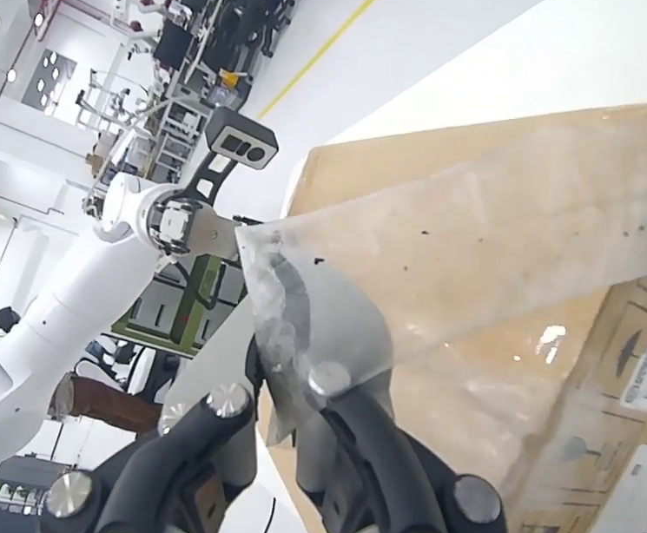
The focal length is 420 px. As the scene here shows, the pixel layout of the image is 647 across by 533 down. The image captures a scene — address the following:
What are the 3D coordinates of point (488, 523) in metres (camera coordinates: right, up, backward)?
(0.026, -0.041, -0.064)

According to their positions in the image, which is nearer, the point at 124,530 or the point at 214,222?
the point at 124,530

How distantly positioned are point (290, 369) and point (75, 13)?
764.5 centimetres

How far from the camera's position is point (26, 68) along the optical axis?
5.469 meters

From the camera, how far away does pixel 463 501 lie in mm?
67

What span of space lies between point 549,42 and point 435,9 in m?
1.910

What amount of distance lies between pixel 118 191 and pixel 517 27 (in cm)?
47.7

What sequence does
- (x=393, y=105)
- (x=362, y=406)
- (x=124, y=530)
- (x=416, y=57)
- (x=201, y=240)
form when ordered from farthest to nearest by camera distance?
(x=416, y=57) > (x=393, y=105) > (x=201, y=240) > (x=362, y=406) > (x=124, y=530)

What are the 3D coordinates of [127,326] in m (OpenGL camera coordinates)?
(-0.882, -0.267, -1.747)

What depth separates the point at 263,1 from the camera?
4.252m

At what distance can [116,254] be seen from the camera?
43.4 cm

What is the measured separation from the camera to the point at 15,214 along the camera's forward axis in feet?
18.560

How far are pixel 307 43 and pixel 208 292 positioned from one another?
2579 mm

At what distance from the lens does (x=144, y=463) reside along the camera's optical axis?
66mm

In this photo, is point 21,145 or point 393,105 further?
point 21,145

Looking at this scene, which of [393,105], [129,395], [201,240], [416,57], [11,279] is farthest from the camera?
[11,279]

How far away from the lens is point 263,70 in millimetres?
4401

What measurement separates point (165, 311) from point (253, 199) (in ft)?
4.861

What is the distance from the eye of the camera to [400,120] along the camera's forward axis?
58.8 centimetres

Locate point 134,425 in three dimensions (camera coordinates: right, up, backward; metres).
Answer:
(-1.297, -1.081, -2.634)

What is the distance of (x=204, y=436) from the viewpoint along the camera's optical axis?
0.241ft

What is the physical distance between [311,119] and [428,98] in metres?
2.442

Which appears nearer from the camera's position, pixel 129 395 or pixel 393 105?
pixel 393 105
